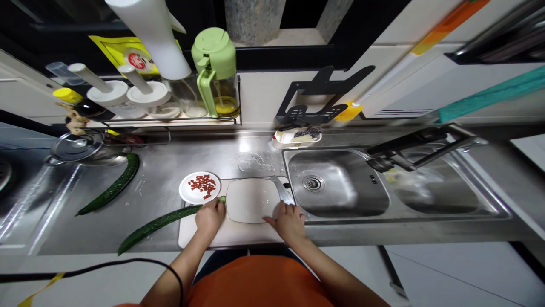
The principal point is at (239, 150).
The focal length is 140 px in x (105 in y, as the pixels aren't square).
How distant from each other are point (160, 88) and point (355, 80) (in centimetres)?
42.7

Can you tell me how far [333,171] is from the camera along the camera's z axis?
0.72m

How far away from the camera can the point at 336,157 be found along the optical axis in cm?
67.0

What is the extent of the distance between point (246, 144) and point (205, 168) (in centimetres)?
21.8

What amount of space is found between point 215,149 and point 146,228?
0.41 m

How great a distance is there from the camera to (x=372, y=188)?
590 mm

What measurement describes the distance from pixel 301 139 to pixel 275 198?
0.31 meters

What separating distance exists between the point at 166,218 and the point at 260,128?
0.54 m

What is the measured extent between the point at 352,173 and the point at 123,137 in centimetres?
103.0

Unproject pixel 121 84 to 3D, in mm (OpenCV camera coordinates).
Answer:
(-241, -179, 275)

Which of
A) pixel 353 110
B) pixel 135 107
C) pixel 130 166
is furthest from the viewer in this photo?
pixel 130 166

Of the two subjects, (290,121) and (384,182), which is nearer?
(290,121)

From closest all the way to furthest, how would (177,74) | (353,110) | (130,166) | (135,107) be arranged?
(177,74)
(135,107)
(353,110)
(130,166)

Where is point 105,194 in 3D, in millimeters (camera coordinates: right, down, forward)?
(-470, 204, 474)

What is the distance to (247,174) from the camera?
20.93 inches

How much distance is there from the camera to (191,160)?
57.2 centimetres

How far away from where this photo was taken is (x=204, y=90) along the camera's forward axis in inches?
8.07

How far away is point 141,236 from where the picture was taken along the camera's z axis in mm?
421

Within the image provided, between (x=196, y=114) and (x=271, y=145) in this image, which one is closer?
(x=196, y=114)

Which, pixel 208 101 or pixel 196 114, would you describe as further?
pixel 196 114

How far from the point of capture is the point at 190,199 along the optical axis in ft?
1.57

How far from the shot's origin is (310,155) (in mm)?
683

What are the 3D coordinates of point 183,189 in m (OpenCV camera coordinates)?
(-0.206, 0.188, 0.494)
